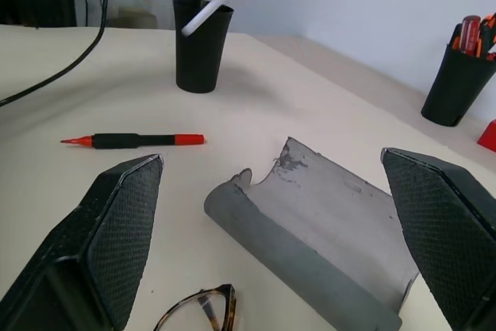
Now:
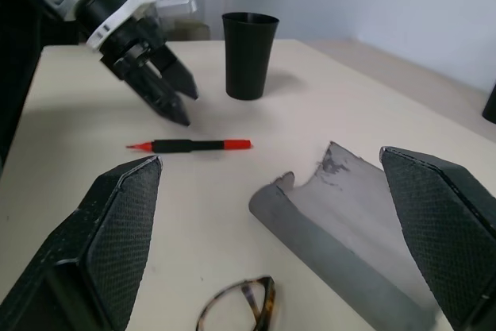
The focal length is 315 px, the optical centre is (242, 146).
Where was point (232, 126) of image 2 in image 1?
[184, 120]
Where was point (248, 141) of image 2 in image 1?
[201, 136]
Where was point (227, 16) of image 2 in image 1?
[178, 1]
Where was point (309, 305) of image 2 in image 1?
[272, 313]
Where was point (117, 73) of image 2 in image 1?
moved
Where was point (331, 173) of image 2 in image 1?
[288, 169]
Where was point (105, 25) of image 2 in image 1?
moved
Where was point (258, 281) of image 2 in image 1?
[216, 289]
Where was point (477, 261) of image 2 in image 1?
on the gripper
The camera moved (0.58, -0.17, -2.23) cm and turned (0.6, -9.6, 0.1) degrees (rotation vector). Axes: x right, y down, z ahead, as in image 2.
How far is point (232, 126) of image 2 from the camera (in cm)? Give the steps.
Match in image 1: (184, 120)
Lens distortion: small
Corrected for the turn = (184, 120) rotated by (-0.6, 9.6, -0.1) degrees = (237, 124)
Parallax in x = 237 - 232 = 5 px, too small to triangulate
Depth ≈ 40.3 cm
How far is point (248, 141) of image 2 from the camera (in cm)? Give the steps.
Match in image 1: (201, 136)
Lens distortion: small
Corrected for the turn = (201, 136) rotated by (-0.6, 9.6, -0.1) degrees = (254, 139)
Parallax in x = 254 - 248 = 6 px, too small to triangulate
Depth ≈ 36.4 cm
